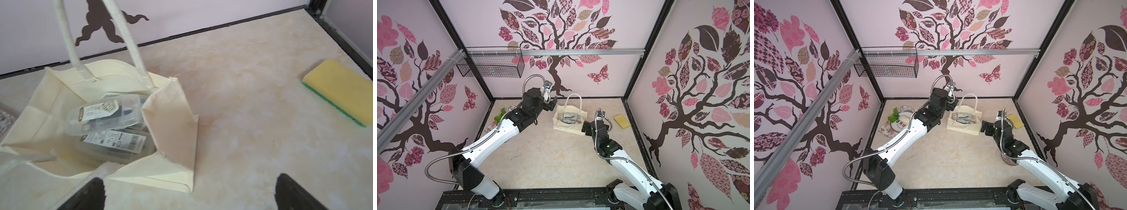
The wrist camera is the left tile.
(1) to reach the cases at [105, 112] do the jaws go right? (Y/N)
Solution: N
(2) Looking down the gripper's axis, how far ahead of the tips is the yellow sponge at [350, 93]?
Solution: Approximately 20.9 centimetres
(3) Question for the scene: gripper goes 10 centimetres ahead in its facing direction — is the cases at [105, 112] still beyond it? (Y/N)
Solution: Y
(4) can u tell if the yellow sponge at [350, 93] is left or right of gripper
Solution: Right
